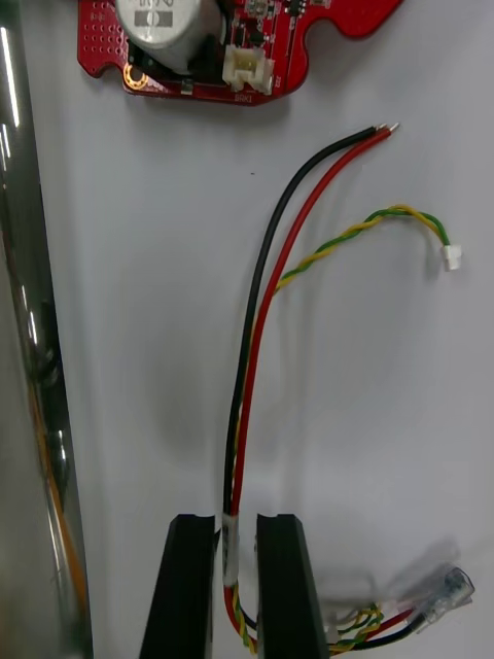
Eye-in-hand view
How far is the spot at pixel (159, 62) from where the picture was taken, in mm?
approx. 78 millimetres
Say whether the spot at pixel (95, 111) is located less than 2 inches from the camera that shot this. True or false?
false
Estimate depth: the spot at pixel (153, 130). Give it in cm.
approx. 9.5 centimetres
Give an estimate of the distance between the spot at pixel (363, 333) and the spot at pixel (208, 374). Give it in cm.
approx. 4.3 centimetres
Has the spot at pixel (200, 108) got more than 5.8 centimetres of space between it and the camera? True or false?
true
